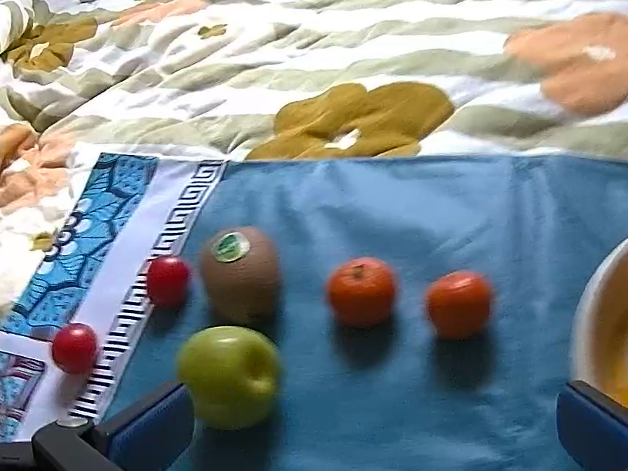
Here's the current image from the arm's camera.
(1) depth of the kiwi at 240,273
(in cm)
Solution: It's 32.0 cm away.
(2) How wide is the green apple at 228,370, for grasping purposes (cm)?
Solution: 5.1 cm
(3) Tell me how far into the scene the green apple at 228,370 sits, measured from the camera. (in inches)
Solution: Looks like 10.4 in.
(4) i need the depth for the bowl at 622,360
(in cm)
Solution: Roughly 26.7 cm.
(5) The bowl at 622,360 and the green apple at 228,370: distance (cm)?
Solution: 19.4 cm
